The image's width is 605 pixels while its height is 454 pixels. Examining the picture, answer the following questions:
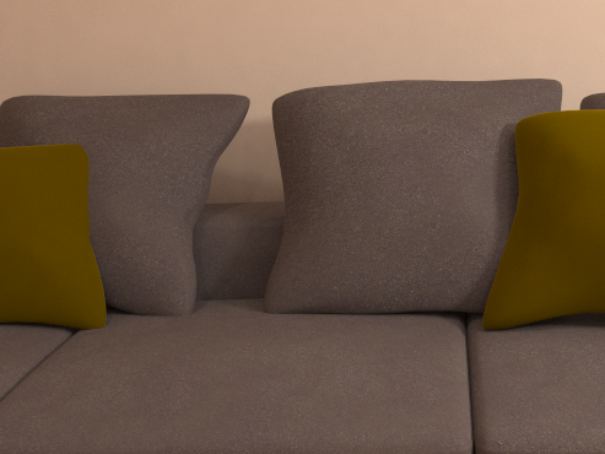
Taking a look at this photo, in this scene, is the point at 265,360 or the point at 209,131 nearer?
the point at 265,360

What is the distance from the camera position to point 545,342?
241 cm

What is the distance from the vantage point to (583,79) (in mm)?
3230

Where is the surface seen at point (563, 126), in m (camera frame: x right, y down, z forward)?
(0.62, -0.24, 2.55)

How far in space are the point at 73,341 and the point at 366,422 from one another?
940mm

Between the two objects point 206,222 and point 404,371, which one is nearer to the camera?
point 404,371

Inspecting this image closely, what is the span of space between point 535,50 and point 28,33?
1539 mm

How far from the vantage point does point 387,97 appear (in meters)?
2.81

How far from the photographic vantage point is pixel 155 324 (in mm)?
2772

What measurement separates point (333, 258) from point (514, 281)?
0.47m

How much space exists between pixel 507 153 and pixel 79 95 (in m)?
1.42

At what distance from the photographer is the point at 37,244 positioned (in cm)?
280

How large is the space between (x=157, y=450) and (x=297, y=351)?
17.9 inches

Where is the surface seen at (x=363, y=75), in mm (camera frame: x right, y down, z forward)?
(188, -461, 3313)

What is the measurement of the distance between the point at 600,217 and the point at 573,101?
0.95 meters

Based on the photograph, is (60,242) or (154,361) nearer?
(154,361)

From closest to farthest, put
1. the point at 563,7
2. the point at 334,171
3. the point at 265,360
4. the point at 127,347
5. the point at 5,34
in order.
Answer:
the point at 265,360
the point at 127,347
the point at 334,171
the point at 563,7
the point at 5,34

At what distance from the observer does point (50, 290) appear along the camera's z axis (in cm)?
279

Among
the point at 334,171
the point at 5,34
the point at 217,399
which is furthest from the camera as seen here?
the point at 5,34

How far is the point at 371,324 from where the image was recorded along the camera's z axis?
2.63m

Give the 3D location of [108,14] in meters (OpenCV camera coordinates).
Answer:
(-0.58, -0.64, 3.37)

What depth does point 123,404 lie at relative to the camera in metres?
2.22

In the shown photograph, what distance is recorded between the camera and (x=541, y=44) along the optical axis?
3224 mm
